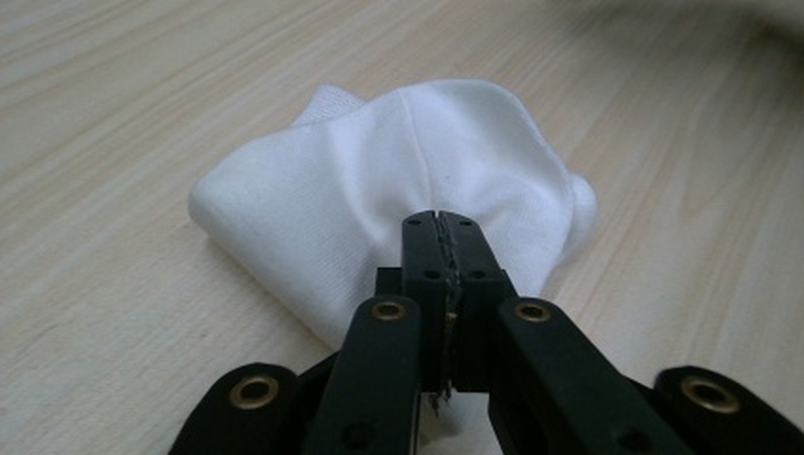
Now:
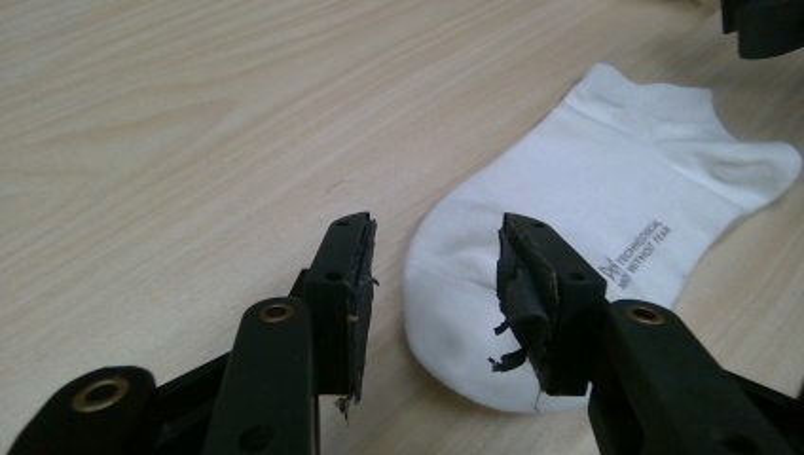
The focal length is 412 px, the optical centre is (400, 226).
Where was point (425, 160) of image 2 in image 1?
[193, 256]
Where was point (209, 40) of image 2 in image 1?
out of view
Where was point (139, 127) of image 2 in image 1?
out of view
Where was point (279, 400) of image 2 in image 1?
on the gripper
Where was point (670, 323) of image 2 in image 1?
on the gripper
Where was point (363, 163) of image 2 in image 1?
[88, 281]
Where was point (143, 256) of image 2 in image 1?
out of view
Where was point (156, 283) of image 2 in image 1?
out of view
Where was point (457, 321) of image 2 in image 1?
out of view
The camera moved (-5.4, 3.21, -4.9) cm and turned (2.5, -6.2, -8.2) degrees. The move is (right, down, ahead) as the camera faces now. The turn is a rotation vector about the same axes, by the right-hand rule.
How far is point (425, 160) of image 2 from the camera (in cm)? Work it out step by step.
In image 1: (193, 256)
Lens distortion: small
Corrected for the turn = (193, 256) rotated by (-2.5, 6.2, 8.2) degrees = (242, 247)
Shift in x = 242 - 425 = -183 px
Pixels from centre = 242 - 400 = -158 px
Depth = (focal length * move right - pixels from centre * move ahead) / shift = (412 * (-5.4) - (-158) * (-4.9)) / (-183) = (-2224.8 - 774.2) / (-183) = -2999 / (-183) = 16.4 cm
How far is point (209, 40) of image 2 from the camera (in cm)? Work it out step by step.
In image 1: out of view, so can't triangulate
Depth: about 18.5 cm
